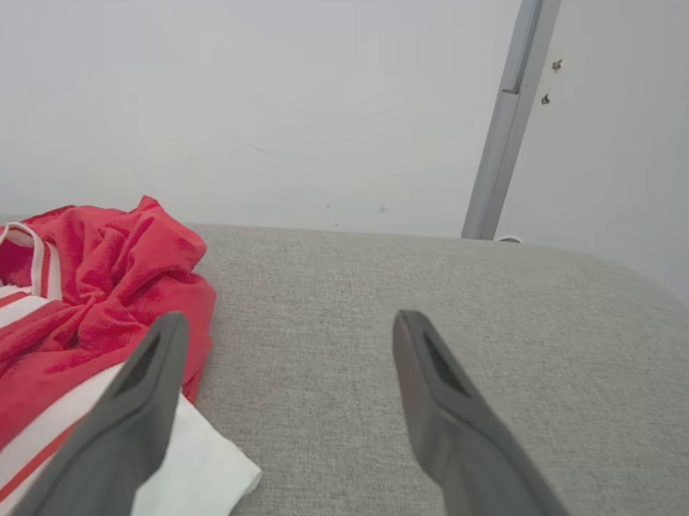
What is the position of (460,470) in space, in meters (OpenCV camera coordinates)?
(0.016, 0.030, 0.074)

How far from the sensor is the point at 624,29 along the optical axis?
0.55 m

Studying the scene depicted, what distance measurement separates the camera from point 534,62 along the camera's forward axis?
54.9cm

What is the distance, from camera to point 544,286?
37.8 centimetres

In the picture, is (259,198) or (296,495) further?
(259,198)

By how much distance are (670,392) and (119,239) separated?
303 mm

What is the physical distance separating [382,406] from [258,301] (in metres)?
0.10

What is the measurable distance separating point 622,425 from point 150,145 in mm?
477

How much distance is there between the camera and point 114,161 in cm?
52.7

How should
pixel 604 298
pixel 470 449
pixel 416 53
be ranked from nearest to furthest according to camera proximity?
pixel 470 449 → pixel 604 298 → pixel 416 53

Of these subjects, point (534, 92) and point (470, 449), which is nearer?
point (470, 449)

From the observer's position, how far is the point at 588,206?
659 millimetres

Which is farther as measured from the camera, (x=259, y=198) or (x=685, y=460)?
(x=259, y=198)

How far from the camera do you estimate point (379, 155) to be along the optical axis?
565 millimetres

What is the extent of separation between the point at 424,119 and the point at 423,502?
42.1 centimetres

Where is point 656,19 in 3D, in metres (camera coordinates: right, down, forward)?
(0.327, -0.251, 0.554)

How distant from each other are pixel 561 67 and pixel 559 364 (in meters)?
0.39

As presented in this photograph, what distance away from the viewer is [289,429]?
0.782ft

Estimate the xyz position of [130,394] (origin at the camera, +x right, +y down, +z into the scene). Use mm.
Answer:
(-34, 22, 77)

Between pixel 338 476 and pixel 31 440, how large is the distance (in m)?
0.12

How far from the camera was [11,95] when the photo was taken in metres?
0.48

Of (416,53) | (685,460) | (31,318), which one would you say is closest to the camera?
(31,318)

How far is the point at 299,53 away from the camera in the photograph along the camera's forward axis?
497mm
